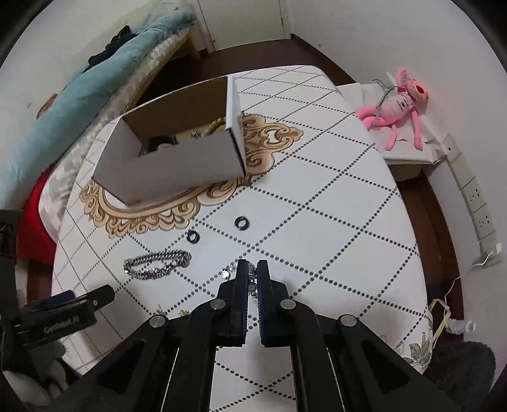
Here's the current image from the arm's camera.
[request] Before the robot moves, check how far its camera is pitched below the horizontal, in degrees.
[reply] 61 deg
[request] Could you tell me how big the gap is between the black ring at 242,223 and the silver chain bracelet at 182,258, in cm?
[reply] 5cm
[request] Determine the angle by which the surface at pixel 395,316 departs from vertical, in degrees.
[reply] 90 deg
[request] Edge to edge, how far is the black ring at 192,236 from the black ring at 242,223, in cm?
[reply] 4cm
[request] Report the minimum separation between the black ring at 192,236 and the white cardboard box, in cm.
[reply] 5cm
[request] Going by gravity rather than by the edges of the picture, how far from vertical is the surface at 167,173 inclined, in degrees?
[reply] 0 deg
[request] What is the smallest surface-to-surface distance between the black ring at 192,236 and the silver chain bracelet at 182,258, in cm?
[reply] 1cm
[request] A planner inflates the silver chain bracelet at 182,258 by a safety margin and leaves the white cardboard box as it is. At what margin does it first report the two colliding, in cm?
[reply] 7cm
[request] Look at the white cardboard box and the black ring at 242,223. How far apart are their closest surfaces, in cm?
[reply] 4cm
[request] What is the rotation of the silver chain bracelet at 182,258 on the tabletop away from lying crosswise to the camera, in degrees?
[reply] 11 deg
